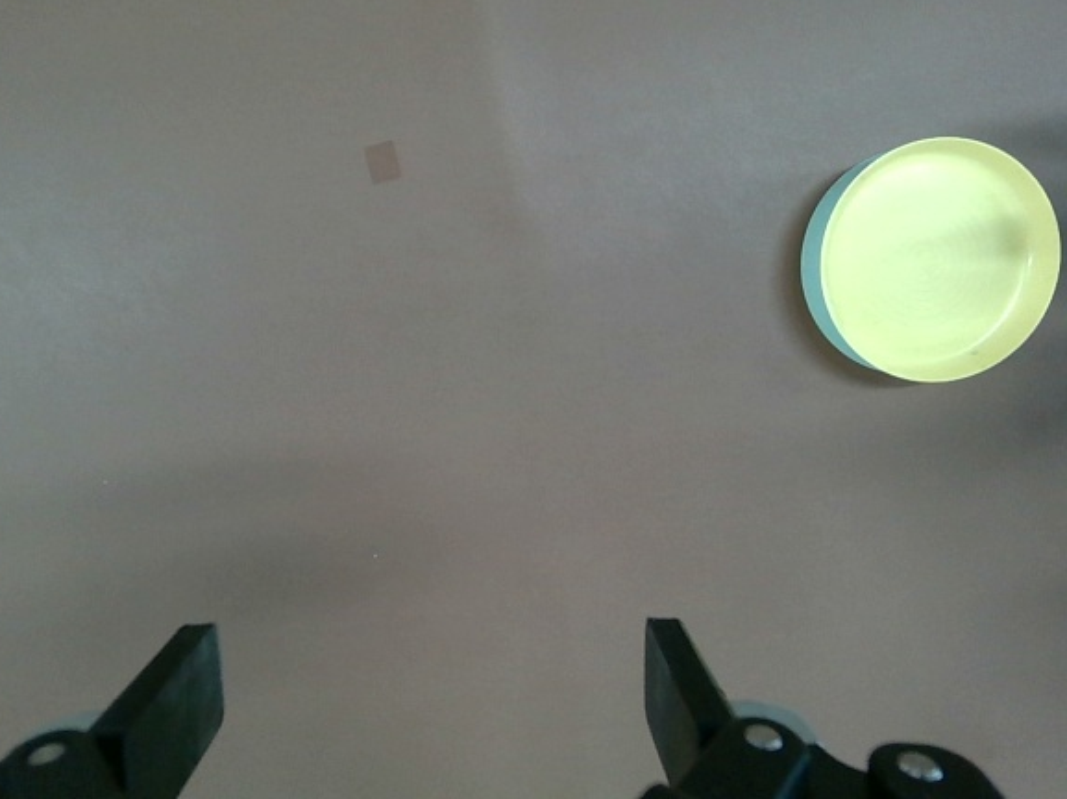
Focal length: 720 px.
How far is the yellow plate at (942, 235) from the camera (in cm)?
55.3
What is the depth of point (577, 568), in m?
0.593
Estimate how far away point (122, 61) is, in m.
0.549
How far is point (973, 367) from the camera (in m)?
0.561
